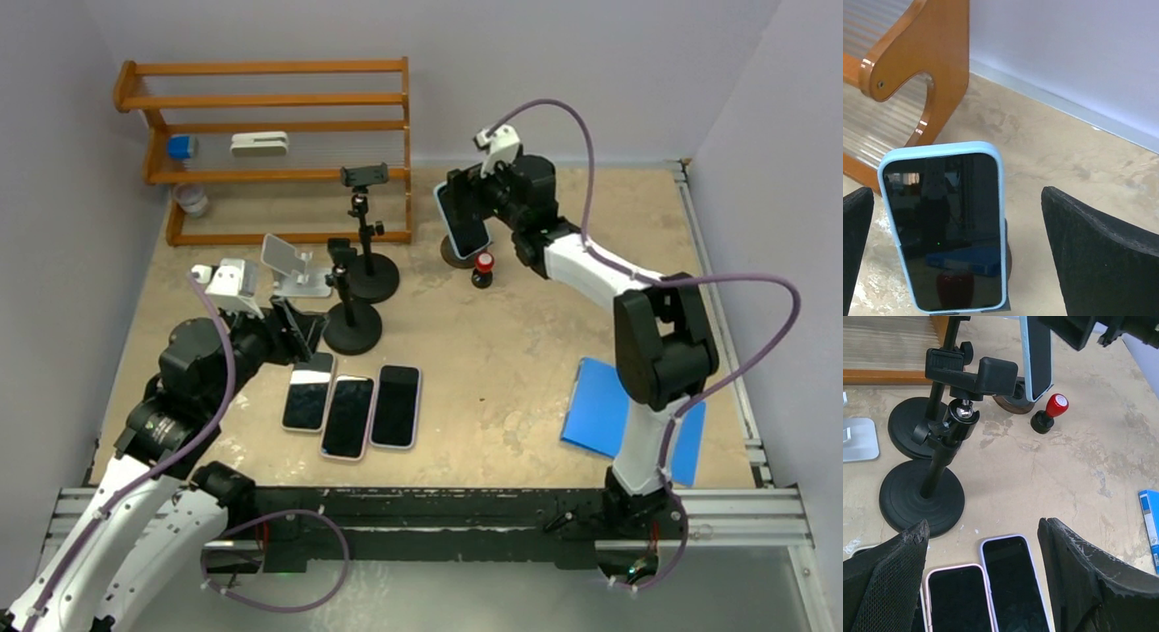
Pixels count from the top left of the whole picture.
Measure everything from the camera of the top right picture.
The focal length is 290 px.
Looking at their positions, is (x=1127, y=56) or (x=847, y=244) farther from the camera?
(x=1127, y=56)

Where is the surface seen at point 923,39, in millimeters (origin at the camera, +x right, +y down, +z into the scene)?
(-64, -98, 231)

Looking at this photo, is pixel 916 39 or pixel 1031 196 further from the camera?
pixel 1031 196

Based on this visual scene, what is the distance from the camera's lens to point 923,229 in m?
0.190

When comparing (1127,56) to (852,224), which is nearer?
(852,224)

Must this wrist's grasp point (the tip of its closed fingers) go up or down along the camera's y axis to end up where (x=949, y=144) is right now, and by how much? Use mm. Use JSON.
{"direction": "up", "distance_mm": 26}

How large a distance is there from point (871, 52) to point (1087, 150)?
10.89 inches

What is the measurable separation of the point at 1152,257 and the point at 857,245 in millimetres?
110

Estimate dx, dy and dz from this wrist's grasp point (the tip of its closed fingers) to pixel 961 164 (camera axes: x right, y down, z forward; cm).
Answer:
(0.0, -1.4, 1.8)

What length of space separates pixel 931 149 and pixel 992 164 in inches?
1.44

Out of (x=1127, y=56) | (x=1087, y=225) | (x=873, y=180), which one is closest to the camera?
(x=1087, y=225)

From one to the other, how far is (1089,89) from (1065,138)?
0.069m

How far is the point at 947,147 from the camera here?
0.164 m

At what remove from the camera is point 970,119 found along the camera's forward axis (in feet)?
1.234

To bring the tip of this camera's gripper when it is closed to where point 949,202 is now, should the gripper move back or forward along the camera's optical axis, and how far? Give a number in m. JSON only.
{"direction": "forward", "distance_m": 0.031}

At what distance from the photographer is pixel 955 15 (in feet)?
0.867

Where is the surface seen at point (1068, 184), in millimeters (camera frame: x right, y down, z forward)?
(78, 32, 350)

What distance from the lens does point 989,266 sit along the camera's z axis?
0.674 feet

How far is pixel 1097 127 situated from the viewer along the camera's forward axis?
391 mm

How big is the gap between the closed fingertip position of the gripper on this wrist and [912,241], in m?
0.074

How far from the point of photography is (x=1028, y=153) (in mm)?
363

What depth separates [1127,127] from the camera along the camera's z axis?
0.396 metres

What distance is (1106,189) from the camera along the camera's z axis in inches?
13.89

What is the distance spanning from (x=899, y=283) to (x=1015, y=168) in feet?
0.601

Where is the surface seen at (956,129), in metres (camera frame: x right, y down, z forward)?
(-0.058, -0.036, 0.367)

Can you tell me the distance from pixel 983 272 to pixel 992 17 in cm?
29.0

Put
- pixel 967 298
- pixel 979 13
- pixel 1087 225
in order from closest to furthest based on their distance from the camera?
pixel 1087 225, pixel 967 298, pixel 979 13
